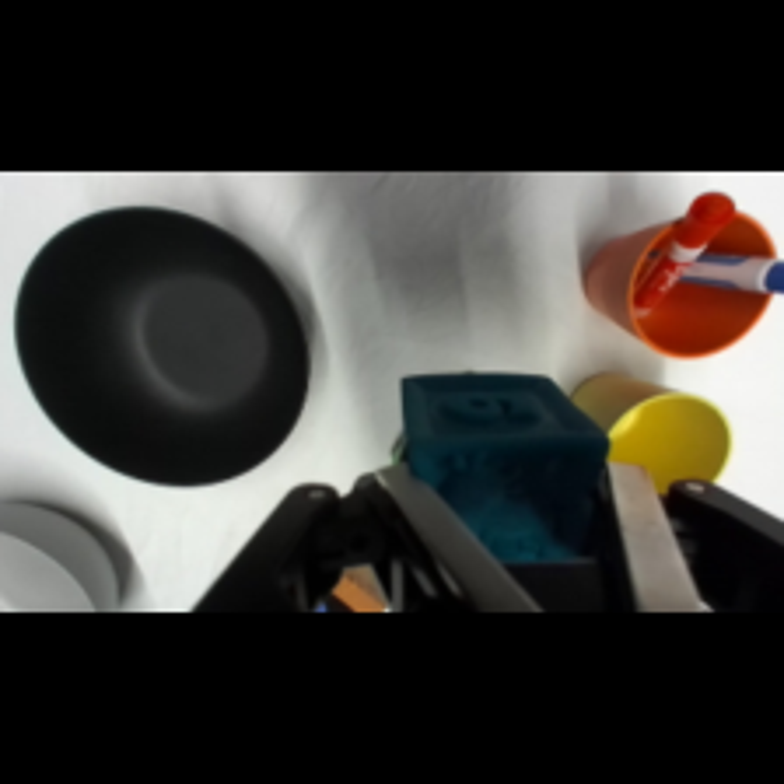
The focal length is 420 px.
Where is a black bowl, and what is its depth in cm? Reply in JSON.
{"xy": [155, 341], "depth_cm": 31.5}
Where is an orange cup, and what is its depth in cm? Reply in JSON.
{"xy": [691, 323], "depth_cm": 26.1}
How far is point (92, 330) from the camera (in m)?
0.290
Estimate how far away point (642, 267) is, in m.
0.257
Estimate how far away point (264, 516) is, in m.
0.359
